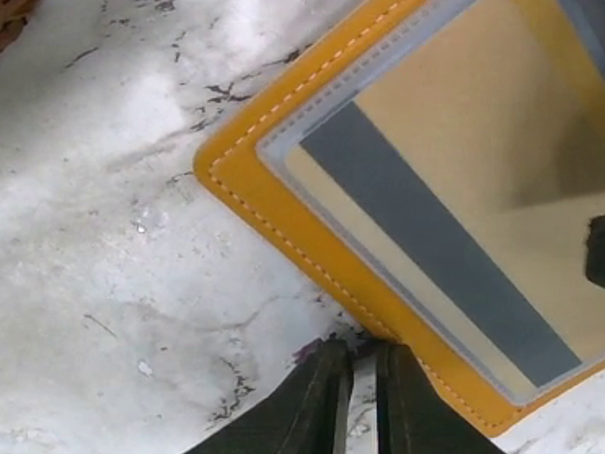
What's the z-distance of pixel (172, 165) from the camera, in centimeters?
Along the camera's viewing axis, pixel (172, 165) is 13.0 cm out.
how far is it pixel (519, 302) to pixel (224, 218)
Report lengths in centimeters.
Between pixel (519, 302) and pixel (224, 218), the distance is 6.7 cm.
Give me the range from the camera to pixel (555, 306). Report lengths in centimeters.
Pixel (555, 306) appears at a camera distance of 13.7 cm.
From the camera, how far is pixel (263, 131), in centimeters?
The range from the camera to pixel (263, 131) is 12.4 cm.
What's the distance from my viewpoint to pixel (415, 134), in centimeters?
The estimated depth of pixel (415, 134) from the camera is 12.0 cm.
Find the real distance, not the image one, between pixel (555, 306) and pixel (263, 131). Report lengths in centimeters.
The distance separating pixel (555, 306) and pixel (263, 131) is roughly 7.4 cm.
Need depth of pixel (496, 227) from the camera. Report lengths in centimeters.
The estimated depth of pixel (496, 227) from the camera is 12.8 cm.
